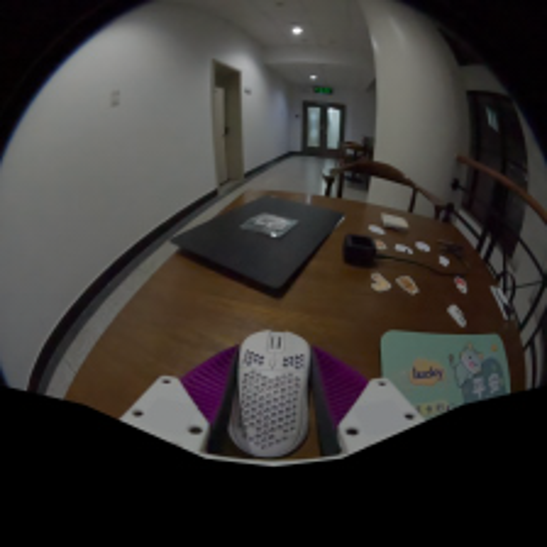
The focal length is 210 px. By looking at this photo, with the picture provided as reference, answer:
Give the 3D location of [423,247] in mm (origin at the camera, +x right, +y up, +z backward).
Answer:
(327, 55, -381)

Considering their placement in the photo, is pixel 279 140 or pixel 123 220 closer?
pixel 123 220

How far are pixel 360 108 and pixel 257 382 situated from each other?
285.25 inches

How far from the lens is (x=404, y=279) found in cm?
30.0

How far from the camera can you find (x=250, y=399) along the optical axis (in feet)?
0.423

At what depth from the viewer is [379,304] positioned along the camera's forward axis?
0.261 m

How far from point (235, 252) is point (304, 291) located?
0.128 metres

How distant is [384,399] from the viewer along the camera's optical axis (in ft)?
0.303

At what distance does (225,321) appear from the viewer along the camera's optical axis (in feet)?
0.799

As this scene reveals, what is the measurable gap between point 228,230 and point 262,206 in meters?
0.151

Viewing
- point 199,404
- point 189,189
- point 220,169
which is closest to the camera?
point 199,404

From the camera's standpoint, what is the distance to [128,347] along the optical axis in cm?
20.0

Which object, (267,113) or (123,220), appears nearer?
(123,220)

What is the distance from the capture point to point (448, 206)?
107.4 cm

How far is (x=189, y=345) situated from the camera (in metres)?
0.213

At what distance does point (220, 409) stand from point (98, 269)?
1.841m

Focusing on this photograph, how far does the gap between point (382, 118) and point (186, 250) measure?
5.694 ft

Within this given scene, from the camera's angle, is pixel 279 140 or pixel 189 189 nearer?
pixel 189 189

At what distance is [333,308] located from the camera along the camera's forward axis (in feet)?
0.844

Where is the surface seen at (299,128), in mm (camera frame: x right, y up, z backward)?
(813, 4658, -5707)

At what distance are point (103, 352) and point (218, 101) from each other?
375.3cm

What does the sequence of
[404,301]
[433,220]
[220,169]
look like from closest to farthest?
[404,301] < [433,220] < [220,169]

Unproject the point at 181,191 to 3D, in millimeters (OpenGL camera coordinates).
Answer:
(-1059, 934, -2177)
